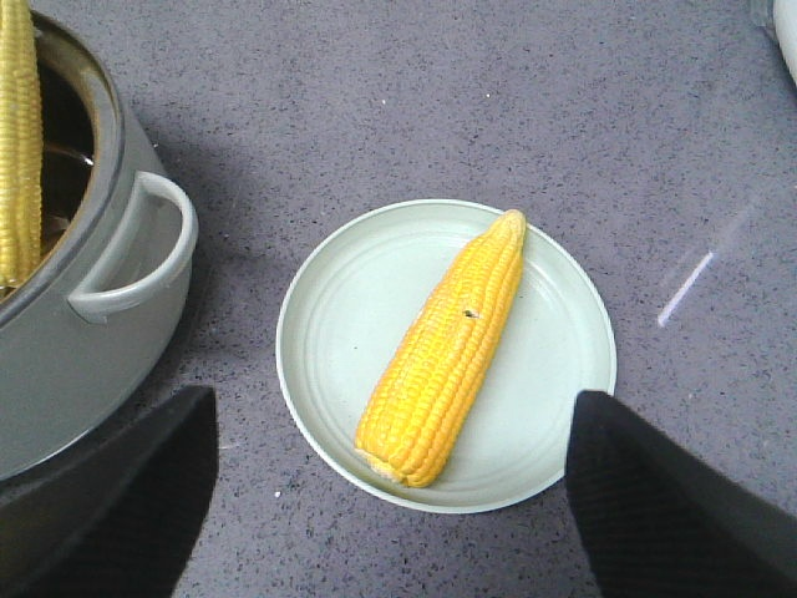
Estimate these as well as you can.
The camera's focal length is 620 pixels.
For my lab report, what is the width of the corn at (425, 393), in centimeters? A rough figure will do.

5 cm.

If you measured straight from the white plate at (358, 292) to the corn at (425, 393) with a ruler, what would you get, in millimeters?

98 mm.

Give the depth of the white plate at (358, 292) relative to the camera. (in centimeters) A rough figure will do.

39 cm.

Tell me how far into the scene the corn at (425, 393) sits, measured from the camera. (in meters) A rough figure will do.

0.32 m.

